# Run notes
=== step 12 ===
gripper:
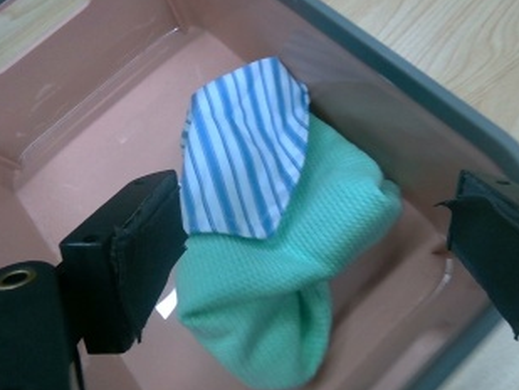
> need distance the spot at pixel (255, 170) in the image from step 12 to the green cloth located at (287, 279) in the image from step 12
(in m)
Around 0.049 m, point to point.
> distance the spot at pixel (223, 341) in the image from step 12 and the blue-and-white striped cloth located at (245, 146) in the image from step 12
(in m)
roughly 0.084 m
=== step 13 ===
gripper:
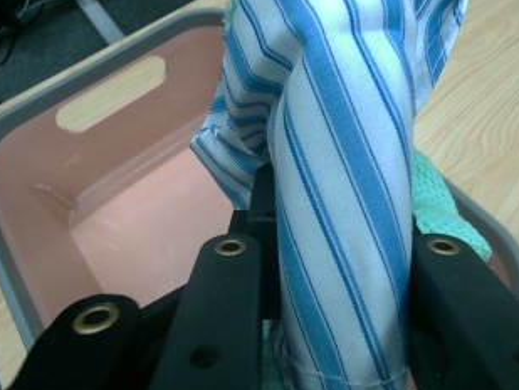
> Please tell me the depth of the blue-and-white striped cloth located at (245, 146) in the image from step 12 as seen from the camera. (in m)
It's roughly 0.168 m from the lens.
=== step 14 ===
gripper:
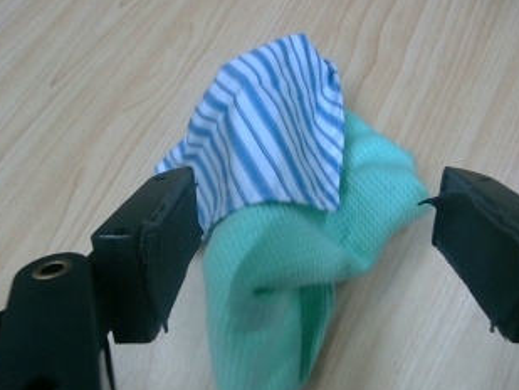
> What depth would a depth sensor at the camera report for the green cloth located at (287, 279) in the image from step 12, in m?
Depth: 0.151 m.
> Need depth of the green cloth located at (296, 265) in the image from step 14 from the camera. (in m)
It's about 0.146 m away.
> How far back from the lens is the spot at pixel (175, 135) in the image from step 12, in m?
About 0.246 m from the camera.
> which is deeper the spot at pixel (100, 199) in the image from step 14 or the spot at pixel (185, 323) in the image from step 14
I'd go with the spot at pixel (100, 199) in the image from step 14.
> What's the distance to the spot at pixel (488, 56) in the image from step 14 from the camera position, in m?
It's about 0.202 m away.
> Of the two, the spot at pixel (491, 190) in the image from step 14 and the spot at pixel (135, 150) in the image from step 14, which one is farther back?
The spot at pixel (135, 150) in the image from step 14 is the farther one.
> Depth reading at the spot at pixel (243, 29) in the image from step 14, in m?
Around 0.243 m.
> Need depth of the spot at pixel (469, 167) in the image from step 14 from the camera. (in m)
The spot at pixel (469, 167) in the image from step 14 sits about 0.181 m away.
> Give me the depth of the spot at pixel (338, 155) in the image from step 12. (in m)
It's roughly 0.170 m from the lens.
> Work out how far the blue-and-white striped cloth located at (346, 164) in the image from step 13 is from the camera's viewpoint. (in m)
Estimated at 0.067 m.
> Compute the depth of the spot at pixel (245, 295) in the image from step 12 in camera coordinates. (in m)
0.147 m from the camera.
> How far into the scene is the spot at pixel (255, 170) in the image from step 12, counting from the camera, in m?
About 0.163 m from the camera.
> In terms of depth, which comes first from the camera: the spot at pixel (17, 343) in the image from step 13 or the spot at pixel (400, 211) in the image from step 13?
The spot at pixel (400, 211) in the image from step 13 is the nearer one.
